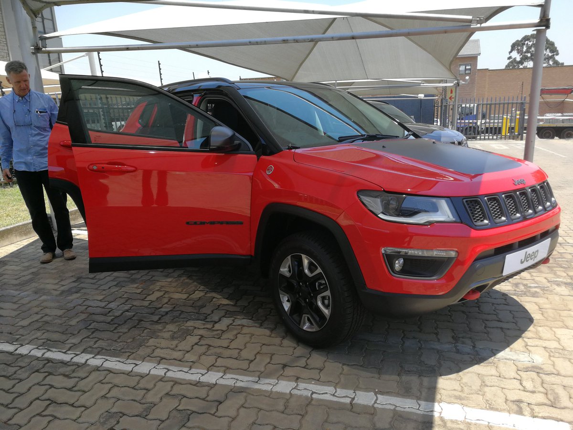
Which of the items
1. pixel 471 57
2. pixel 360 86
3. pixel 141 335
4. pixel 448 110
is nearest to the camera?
pixel 141 335

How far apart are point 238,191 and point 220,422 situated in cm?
152

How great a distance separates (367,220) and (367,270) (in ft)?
0.94

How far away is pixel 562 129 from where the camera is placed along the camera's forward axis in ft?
65.4

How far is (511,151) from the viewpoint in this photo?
15.3 metres

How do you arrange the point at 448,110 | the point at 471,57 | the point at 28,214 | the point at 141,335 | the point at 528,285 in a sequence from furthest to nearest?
the point at 471,57, the point at 448,110, the point at 28,214, the point at 528,285, the point at 141,335

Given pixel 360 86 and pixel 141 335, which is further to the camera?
pixel 360 86

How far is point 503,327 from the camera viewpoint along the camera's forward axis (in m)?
3.28

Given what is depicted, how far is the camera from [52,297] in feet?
13.5

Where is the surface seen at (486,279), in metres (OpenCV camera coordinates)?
(1.14, 0.36, 2.52)

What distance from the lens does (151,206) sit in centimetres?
325

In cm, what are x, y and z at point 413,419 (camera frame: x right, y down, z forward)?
(67, 108, 235)

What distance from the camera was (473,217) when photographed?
245 cm

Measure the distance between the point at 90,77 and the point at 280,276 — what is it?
6.59ft

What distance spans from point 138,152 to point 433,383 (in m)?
2.52

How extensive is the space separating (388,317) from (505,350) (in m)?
0.99

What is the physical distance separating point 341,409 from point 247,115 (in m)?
2.09

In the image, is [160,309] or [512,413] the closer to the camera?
[512,413]

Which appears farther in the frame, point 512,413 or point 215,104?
point 215,104

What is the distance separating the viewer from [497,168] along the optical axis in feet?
9.27

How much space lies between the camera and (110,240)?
10.9 feet

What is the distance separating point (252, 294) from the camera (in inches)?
157

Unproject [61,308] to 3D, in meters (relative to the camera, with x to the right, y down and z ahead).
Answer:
(-1.96, 0.82, 3.88)
